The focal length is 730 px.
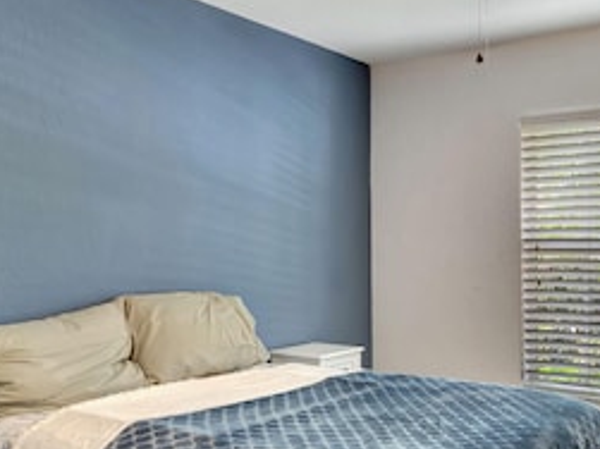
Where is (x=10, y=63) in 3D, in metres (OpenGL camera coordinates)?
(-1.06, 0.60, -3.12)

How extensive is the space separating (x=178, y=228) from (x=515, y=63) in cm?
207

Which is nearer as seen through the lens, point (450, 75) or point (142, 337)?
point (142, 337)

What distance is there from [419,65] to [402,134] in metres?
0.43

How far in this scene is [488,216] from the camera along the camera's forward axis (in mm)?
4184

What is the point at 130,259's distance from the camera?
11.3ft

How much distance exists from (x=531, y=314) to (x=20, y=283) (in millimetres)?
2554

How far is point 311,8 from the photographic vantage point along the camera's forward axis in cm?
371

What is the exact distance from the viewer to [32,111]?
3169 millimetres

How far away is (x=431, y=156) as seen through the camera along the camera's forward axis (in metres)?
4.47

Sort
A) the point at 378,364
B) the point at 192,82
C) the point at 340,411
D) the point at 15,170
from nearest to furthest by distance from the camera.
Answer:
the point at 340,411 → the point at 15,170 → the point at 192,82 → the point at 378,364

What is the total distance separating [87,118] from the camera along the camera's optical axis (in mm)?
3344

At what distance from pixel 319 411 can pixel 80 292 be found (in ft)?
4.24

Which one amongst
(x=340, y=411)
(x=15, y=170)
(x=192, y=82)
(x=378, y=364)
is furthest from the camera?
(x=378, y=364)

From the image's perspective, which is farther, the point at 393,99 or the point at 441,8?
the point at 393,99

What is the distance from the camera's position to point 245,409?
2513mm

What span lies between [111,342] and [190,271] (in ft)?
2.47

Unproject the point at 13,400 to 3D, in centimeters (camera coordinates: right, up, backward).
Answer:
(-94, -61, -265)

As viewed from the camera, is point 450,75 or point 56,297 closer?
point 56,297

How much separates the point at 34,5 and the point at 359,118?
6.77 ft

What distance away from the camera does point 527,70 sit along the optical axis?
4042 mm

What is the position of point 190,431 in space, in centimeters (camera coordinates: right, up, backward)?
(-31, -61, -219)

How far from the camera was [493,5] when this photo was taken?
351 centimetres
